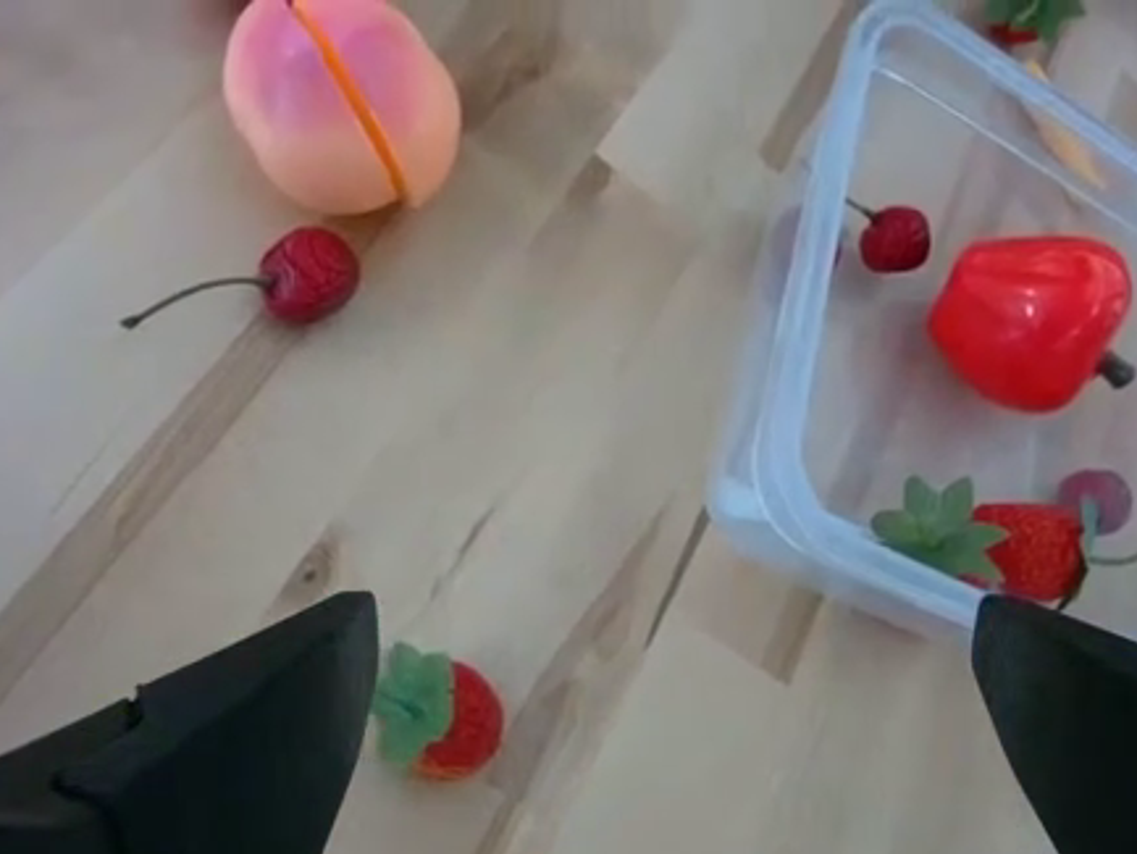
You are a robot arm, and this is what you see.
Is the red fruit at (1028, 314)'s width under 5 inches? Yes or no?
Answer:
Yes
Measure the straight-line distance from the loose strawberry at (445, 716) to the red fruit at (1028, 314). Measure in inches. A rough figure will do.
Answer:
It comes to 8 inches.
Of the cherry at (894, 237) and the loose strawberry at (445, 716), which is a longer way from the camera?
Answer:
The cherry, by depth.
